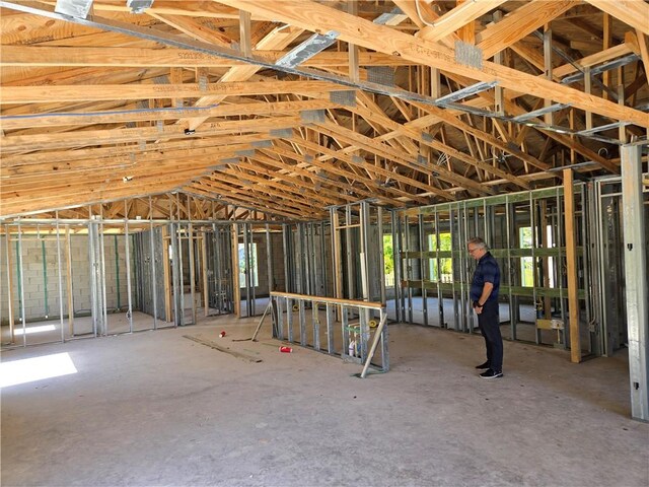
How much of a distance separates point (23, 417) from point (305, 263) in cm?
789

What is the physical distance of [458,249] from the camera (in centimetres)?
853

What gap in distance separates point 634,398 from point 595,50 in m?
3.53

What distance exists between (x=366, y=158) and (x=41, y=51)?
6.34m

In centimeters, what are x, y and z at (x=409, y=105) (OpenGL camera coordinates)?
(106, 172, -561)

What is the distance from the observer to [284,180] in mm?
8438

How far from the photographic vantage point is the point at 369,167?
23.1 ft

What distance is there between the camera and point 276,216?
12250mm

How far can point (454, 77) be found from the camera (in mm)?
4297

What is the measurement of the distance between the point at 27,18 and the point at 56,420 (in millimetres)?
3908

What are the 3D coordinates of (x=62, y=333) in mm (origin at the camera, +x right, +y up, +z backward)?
(-5119, -1753, -8797)

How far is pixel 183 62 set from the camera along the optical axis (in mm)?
2832

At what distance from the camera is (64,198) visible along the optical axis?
795 centimetres

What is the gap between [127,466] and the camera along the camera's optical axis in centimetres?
352

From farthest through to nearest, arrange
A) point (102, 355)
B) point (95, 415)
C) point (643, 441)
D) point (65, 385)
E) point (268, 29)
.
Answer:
point (102, 355), point (65, 385), point (95, 415), point (643, 441), point (268, 29)

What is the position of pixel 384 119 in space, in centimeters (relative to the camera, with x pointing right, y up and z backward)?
(68, 139, -504)

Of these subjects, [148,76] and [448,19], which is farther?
[148,76]

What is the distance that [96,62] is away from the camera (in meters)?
2.61

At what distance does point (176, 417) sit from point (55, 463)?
1.11 m

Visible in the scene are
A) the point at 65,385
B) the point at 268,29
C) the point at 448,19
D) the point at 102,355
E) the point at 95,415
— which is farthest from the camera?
the point at 102,355

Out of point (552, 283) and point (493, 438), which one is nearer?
point (493, 438)

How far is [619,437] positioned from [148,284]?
1136cm

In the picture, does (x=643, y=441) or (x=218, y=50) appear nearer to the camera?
(x=218, y=50)
